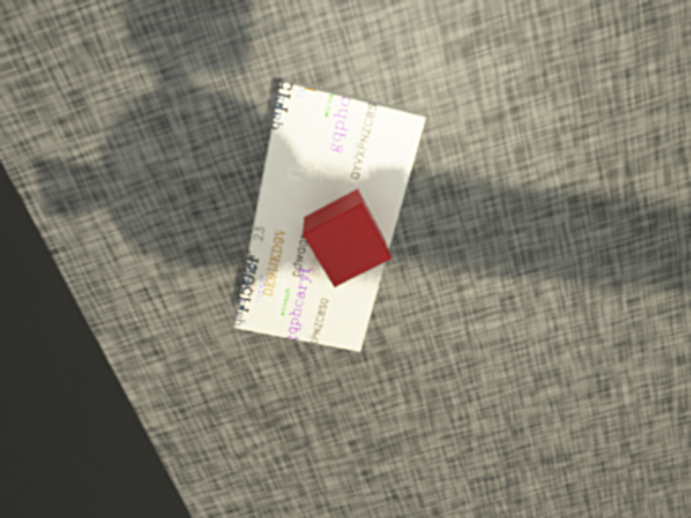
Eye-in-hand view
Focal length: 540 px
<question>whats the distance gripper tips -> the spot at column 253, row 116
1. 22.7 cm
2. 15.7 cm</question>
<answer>1</answer>
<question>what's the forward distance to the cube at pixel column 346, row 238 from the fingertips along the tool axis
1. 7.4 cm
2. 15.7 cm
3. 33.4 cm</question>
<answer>2</answer>
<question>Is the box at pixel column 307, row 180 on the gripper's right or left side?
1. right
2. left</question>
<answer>2</answer>
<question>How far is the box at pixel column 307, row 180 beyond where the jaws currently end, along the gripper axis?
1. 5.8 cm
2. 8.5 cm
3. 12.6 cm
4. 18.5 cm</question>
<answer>4</answer>
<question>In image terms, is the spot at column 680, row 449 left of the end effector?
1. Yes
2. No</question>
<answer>2</answer>
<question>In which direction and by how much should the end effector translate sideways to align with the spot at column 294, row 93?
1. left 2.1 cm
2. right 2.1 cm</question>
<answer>1</answer>
